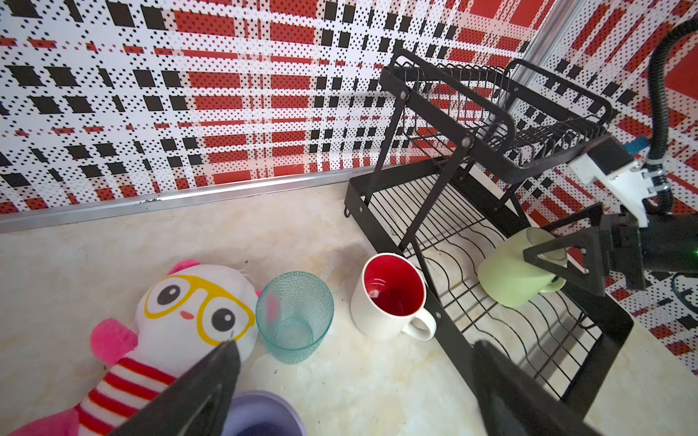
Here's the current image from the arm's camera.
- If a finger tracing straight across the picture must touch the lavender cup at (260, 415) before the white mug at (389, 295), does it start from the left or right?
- left
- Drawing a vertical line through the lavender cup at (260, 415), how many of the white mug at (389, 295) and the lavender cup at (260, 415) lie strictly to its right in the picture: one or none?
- one
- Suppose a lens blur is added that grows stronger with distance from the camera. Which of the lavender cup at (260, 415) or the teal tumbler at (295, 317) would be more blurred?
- the teal tumbler
